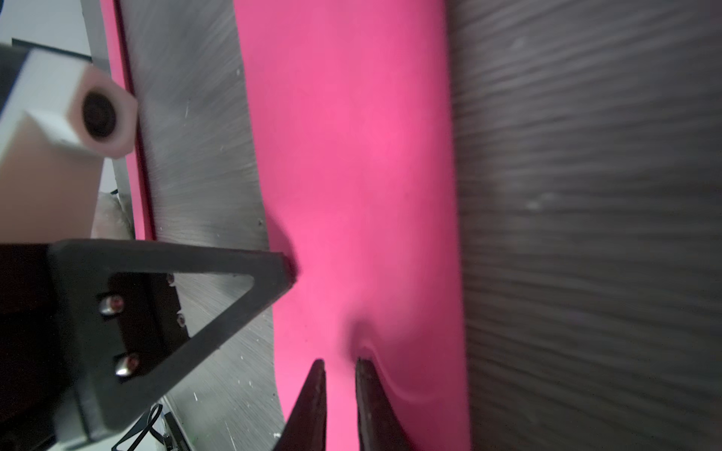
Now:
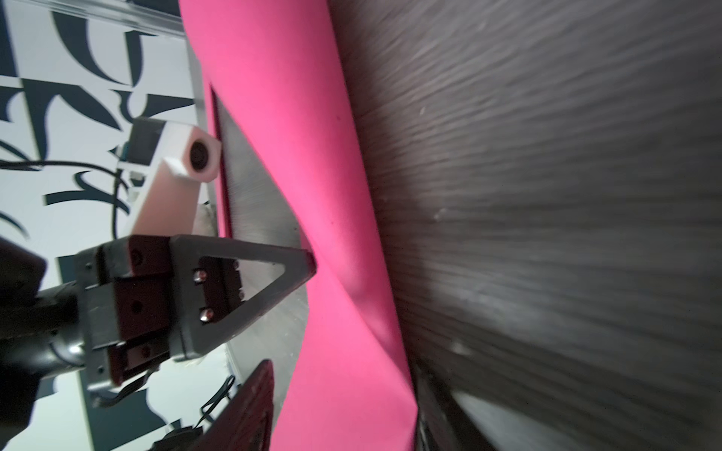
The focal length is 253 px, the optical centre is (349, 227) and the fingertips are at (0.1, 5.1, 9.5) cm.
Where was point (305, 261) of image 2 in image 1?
[282, 268]
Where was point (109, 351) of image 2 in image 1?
out of view
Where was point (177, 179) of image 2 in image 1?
[59, 148]
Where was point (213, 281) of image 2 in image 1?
[137, 311]
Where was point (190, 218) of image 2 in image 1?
[87, 213]
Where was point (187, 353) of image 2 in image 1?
[93, 434]
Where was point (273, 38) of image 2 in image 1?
out of view
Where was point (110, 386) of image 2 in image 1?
out of view
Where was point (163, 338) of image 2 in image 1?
[43, 418]
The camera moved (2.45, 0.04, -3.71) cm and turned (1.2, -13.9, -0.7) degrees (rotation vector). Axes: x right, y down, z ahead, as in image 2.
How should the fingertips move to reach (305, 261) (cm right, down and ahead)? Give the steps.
Same point in image 1: (282, 268)
Lens distortion: small
Without the rotation = (282, 268) rotated by (-1.2, 13.9, 0.7) degrees = (344, 272)
Shift in x = 344 - 305 = 39 px
Pixels from centre = 344 - 349 = -5 px
Depth = (focal length × move right - pixels from centre × move ahead) / shift = (253 × 2.45 - (-5) × (-3.71)) / 39 = (619.85 - 18.55) / 39 = 601.3 / 39 = 15.4 cm
Right of the camera ≈ -2.7 cm
Down from the camera ≈ 1.9 cm
Offset = (right, down, depth) - fingertips = (-2.7, 1.9, 15.4) - (0.1, 5.1, 9.5) = (-2.8, -3.2, 5.9) cm
Would the fingertips close on that exact spot? no
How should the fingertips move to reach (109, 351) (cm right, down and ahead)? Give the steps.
Same point in image 1: out of view, so can't triangulate
Estimated depth ≈ 11.6 cm
Right of the camera ≈ -11.0 cm
Down from the camera ≈ 5.3 cm
Offset = (right, down, depth) - fingertips = (-11.0, 5.3, 11.6) - (0.1, 5.1, 9.5) = (-11.1, 0.2, 2.1) cm
Would the fingertips close on that exact spot? no
